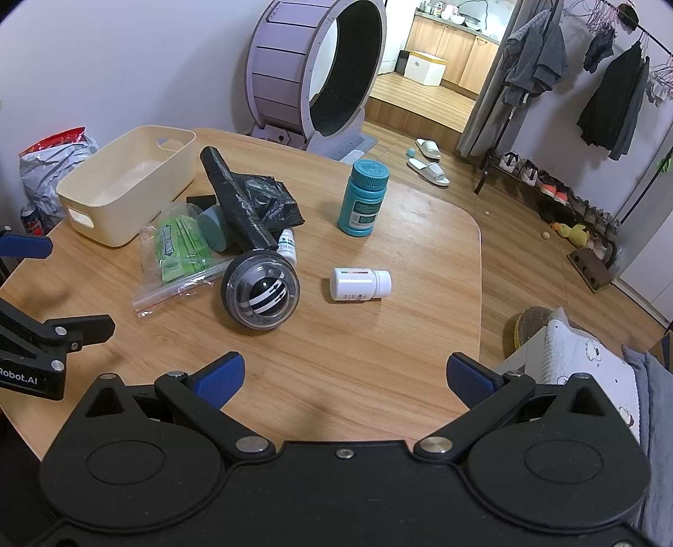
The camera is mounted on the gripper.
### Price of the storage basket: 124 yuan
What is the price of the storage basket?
The storage basket costs 124 yuan.

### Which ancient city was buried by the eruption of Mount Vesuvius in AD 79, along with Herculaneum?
Pompeii

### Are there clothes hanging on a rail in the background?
Yes, several dark garments are hanging on a rail at the upper right.

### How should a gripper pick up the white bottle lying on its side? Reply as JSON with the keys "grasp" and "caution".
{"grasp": "close the jaws gently across the middle of the bottle's body", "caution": "it is lying on its side and may roll if nudged"}

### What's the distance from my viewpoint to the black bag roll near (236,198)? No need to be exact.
around 12 inches

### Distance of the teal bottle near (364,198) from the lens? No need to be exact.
around 14 inches

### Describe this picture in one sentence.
A robot gripper with blue-padded jaws faces a wooden table holding a cream basket, bottles, plastic bags and a clear round object, with a large purple wheel, hanging clothes and shoes in the room behind.

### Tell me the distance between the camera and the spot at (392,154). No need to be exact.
around 68 inches

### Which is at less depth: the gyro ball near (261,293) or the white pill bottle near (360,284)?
the gyro ball

